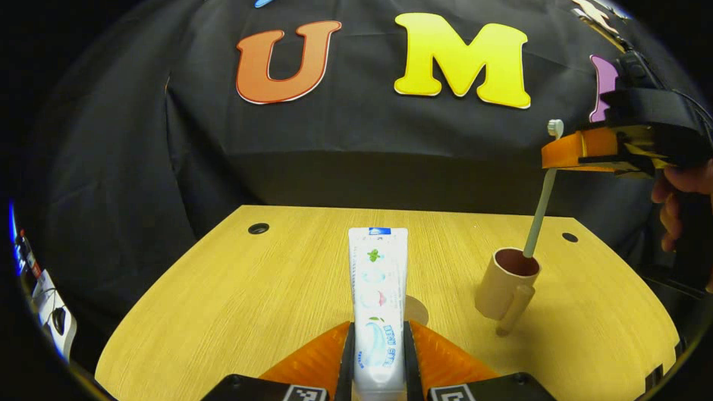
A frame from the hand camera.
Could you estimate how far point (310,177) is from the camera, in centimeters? 58.2 cm.
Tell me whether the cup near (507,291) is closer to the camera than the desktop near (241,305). Yes.
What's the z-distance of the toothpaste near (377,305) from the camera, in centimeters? 12.1 cm.
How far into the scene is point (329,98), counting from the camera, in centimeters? 55.3 cm.
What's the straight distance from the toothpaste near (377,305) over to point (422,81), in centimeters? 57.4 cm.
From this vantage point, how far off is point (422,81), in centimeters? 50.7 cm.
